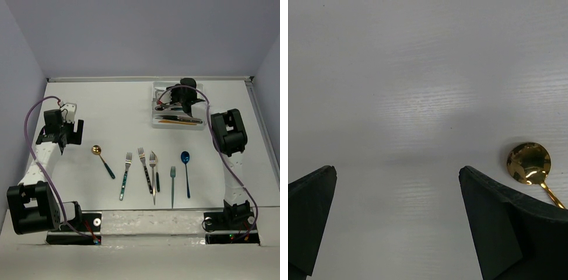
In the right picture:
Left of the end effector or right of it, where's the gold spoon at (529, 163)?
My answer: right.
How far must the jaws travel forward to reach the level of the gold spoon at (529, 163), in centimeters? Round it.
3 cm or so.
